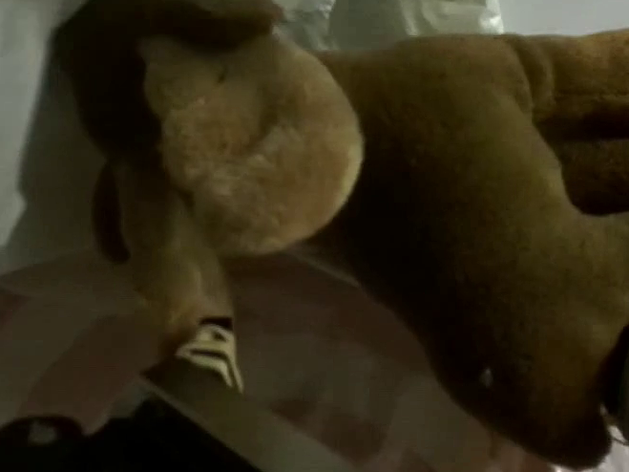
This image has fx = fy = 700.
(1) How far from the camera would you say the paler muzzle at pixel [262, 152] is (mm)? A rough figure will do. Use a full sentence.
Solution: The image puts the paler muzzle at pixel [262, 152] at a depth of 135 millimetres.
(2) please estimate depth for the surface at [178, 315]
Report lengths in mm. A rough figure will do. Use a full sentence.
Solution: From the lens, the surface at [178, 315] is about 140 millimetres away.
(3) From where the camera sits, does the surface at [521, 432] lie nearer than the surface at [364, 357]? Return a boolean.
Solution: true
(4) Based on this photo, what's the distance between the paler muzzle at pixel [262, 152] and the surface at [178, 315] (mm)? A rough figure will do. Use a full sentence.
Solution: The straight-line distance between the paler muzzle at pixel [262, 152] and the surface at [178, 315] is 37 millimetres.
